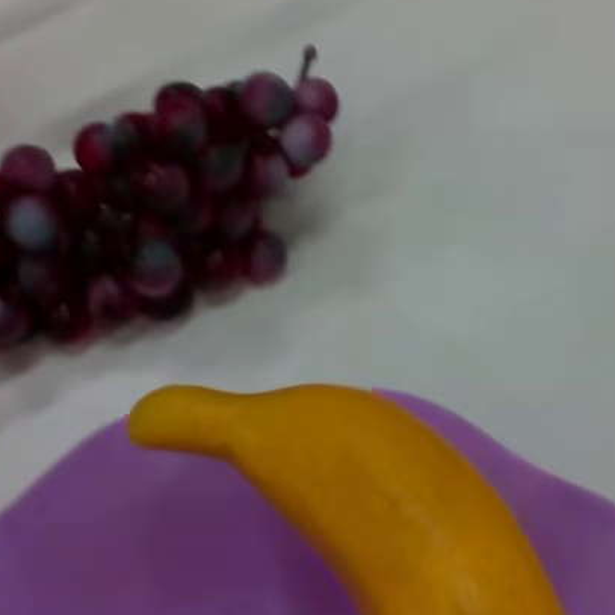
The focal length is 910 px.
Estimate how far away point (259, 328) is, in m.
0.317
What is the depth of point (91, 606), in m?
0.242
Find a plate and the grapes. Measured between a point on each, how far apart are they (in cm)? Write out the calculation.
Plate: at (64, 559), depth ≈ 23.9 cm
Grapes: at (80, 257), depth ≈ 29.9 cm
Gap across the image ≈ 8.3 cm
Depth gap = 29.9 − 23.9 = 6.0 cm
Total distance = √(gap across the image² + depth gap²) = √(8.3² + 6.0²) = 10.2 cm
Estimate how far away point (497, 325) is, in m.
0.310
